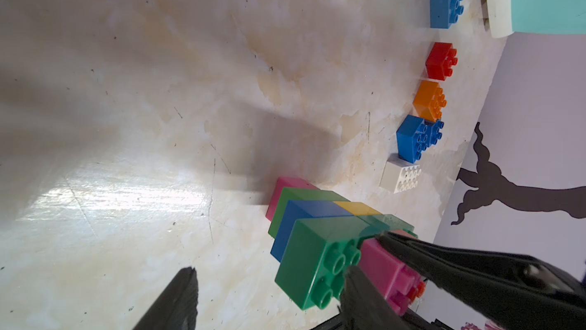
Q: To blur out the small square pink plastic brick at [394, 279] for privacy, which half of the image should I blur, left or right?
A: right
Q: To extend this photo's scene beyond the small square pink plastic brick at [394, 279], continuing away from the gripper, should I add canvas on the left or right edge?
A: right
